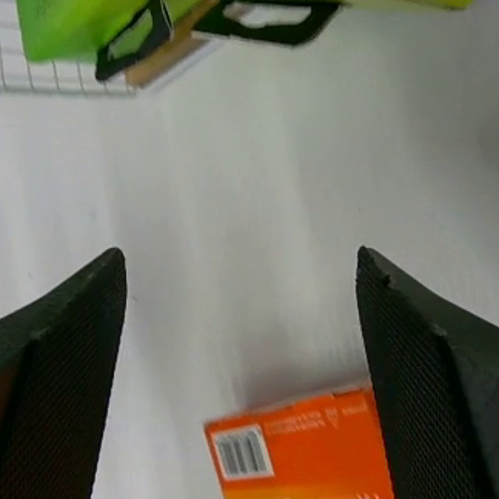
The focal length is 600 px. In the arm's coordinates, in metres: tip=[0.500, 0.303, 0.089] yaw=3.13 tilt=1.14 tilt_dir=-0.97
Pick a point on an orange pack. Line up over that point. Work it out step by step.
Orange pack: at (302, 472)
Spot straight below the gripper: (415, 236)
Gap right in the picture ≈ -0.031 m
Gap up in the picture ≈ -0.082 m
Picture right, in the arm's axes = (cos(yaw), sin(yaw)) = (cos(3.13), sin(3.13)) = (-1.000, 0.012)
Picture up, in the arm's axes = (-sin(yaw), cos(yaw)) = (-0.012, -1.000)
Move = gap right × picture right + gap up × picture up = -0.031 × (-1.000, 0.012) + (-0.082) × (-0.012, -1.000) = (0.032, 0.082) m
Goal = tip + move = (0.500, 0.303) + (0.032, 0.082) = (0.532, 0.385) m
Length of the move = √(0.032² + 0.082²) = 0.088 m
Already lined up (within 0.02 m)? 0.088 ≥ 0.02, so no
